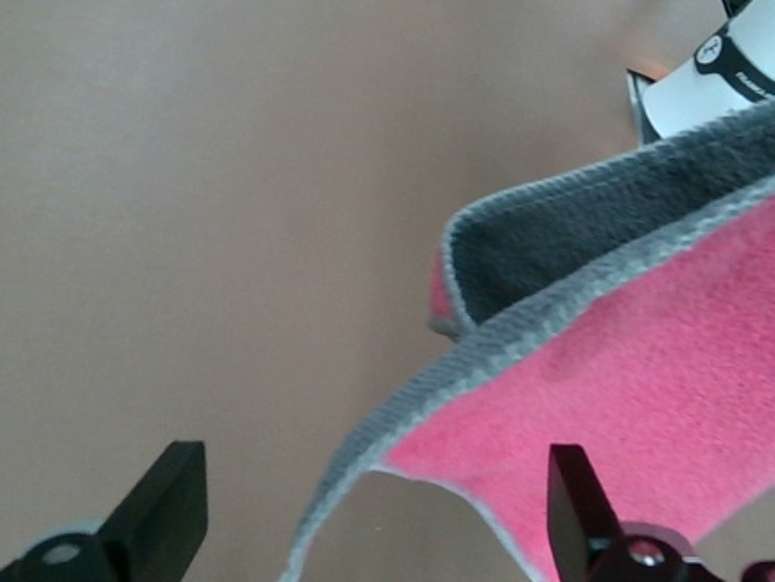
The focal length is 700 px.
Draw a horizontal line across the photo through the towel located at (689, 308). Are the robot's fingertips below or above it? Below.
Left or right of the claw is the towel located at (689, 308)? Right.
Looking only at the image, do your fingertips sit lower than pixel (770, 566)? No.
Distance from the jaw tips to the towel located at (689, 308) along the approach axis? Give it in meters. 0.019m.
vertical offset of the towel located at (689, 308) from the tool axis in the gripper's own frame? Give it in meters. 0.034m up.
